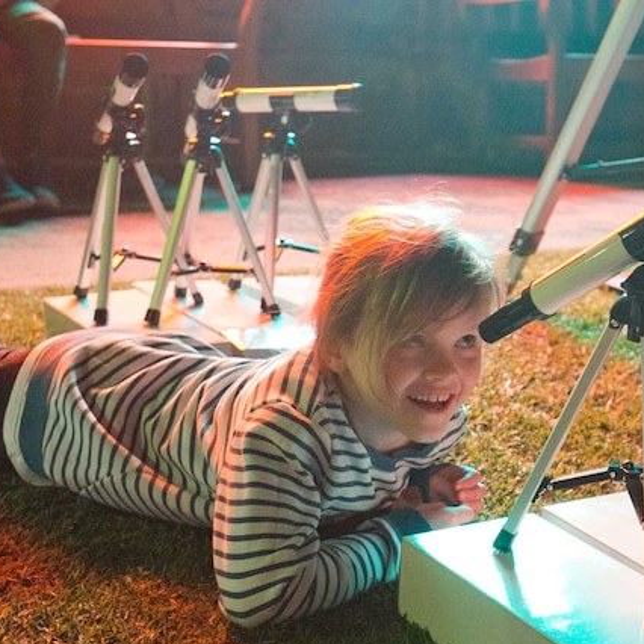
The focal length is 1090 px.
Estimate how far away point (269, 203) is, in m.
2.26
